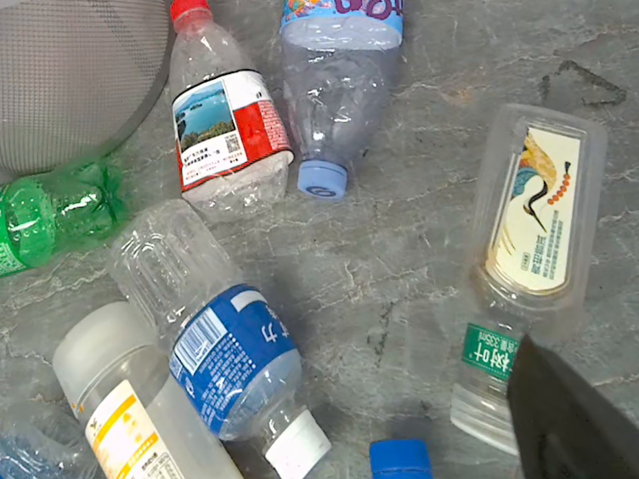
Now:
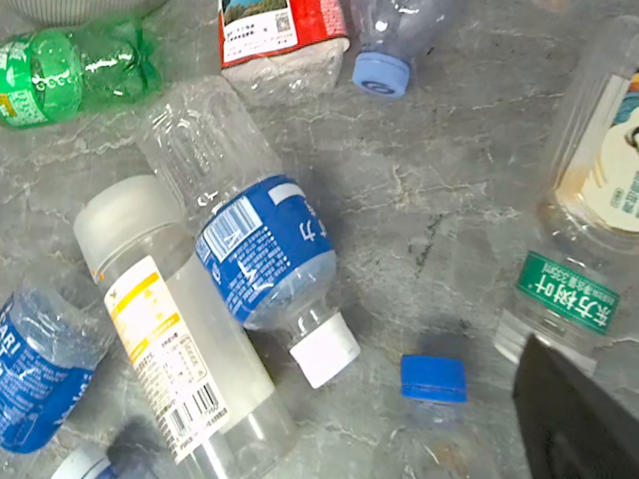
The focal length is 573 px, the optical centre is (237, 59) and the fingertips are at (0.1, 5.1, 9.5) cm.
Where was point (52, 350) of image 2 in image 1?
out of view
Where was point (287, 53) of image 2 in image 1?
[239, 170]
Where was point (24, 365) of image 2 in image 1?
out of view
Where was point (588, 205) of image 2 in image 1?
[505, 273]
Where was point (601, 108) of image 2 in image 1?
[504, 185]
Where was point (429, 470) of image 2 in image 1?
out of view
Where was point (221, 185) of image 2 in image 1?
[188, 300]
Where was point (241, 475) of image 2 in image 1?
out of view
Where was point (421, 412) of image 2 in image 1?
out of view
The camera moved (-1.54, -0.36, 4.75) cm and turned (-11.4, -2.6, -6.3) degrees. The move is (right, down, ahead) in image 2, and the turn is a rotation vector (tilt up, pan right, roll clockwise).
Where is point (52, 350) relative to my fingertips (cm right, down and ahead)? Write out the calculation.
Match in image 1: out of view, so can't triangulate
Depth: about 30.6 cm
Right of the camera: about -10.0 cm
Down from the camera: about 14.6 cm
Offset = (right, down, depth) - fingertips = (-10.0, 14.6, 30.6) - (0.1, 5.1, 9.5) = (-10.1, 9.5, 21.1) cm
If I closed now, would that point be between the fingertips? no
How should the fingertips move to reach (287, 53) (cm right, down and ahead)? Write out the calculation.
Match in image 1: (239, 170)
Lens distortion: small
Without the rotation = (239, 170) rotated by (11.4, 2.6, 6.3) degrees = (259, 56)
Shift in x = 259 - 287 = -28 px
Pixels from centre = 259 - 237 = 22 px
Depth = (focal length * move right - pixels from centre * move ahead) / shift = (573 * (-1.54) - 22 * 4.75) / (-28) = (-882.42 - 104.5) / (-28) = -986.92 / (-28) = 35.2 cm
Right of the camera = (x - centre x) * depth / focal length = (287 - 237) * 35.2 / 573 = 3.1 cm
Down from the camera = (y - centre y) * depth / focal length = (53 - 59) * 35.2 / 573 = -0.4 cm
Offset = (right, down, depth) - fingertips = (3.1, -0.4, 35.2) - (0.1, 5.1, 9.5) = (3.0, -5.5, 25.7) cm
If I closed now, would that point be between the fingertips? no
